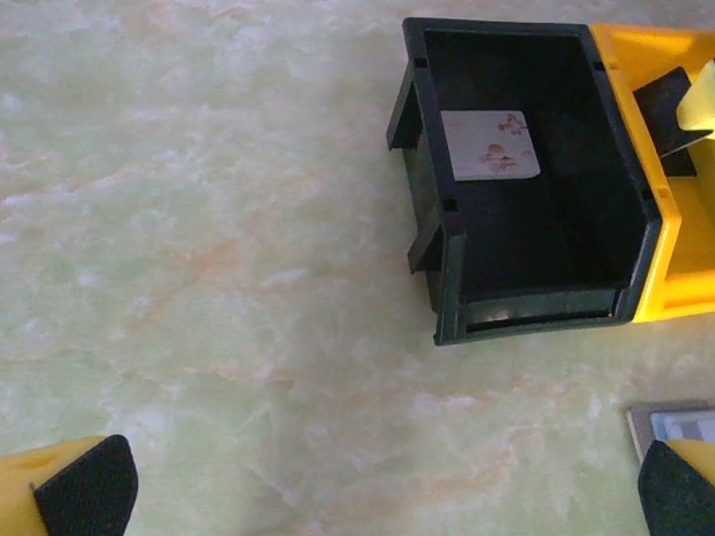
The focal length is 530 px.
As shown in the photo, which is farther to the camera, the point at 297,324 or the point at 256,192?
the point at 256,192

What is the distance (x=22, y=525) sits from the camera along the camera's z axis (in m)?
0.07

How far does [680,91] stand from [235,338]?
12.43 inches

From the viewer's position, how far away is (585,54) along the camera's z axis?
0.31m

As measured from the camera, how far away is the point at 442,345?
28.5 cm

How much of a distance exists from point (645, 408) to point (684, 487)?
266mm

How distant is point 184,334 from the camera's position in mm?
293

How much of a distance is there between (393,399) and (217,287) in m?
0.12

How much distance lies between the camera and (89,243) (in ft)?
1.00

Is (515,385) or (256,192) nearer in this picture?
(515,385)

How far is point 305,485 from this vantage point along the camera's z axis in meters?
0.27

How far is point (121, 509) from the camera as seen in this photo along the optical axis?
9.1 centimetres

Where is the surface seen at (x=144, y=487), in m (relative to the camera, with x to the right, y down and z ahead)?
(-0.104, 0.108, 0.262)

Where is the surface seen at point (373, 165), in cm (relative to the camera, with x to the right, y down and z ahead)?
(1.1, -6.8, 35.2)

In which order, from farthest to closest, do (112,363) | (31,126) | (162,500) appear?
1. (31,126)
2. (112,363)
3. (162,500)

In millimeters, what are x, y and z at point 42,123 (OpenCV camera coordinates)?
(-194, -89, 332)

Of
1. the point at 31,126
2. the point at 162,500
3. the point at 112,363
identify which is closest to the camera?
the point at 162,500

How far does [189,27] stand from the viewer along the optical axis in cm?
37.7

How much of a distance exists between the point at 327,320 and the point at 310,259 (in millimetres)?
40

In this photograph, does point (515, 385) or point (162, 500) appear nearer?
point (162, 500)

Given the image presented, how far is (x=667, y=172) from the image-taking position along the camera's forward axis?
37.3 cm

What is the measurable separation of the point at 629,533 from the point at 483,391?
0.11 meters

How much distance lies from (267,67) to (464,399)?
26.0cm
